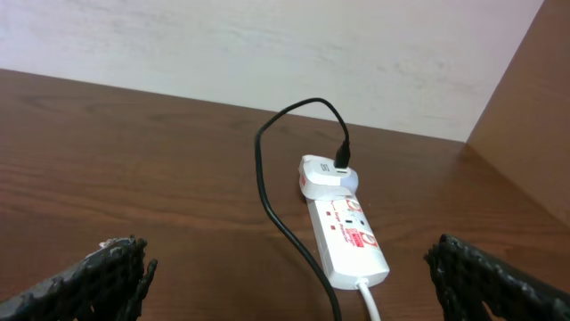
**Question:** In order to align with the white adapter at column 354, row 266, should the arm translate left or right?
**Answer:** right

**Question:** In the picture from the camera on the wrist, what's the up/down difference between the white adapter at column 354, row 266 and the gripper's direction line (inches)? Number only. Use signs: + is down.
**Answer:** +5.2

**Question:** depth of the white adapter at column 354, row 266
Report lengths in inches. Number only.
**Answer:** 10.6

